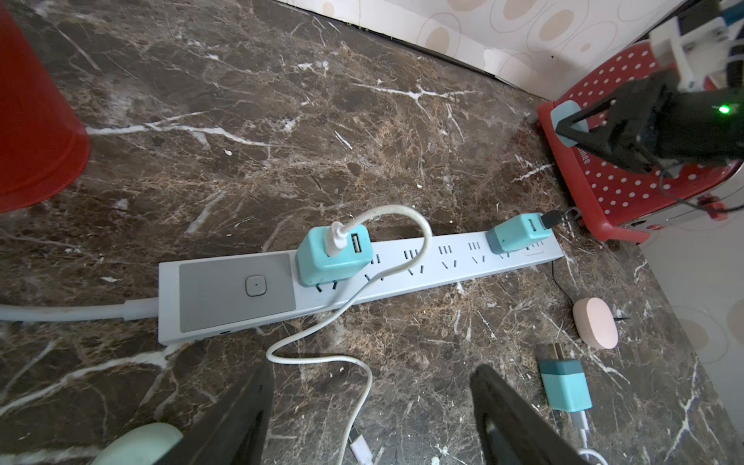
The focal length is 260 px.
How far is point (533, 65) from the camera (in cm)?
59.3
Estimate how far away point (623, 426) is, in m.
0.32
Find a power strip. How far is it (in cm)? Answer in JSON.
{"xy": [223, 294], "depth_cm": 16.2}
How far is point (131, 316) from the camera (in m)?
0.15
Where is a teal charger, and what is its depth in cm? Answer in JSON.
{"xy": [520, 231], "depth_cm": 25.4}
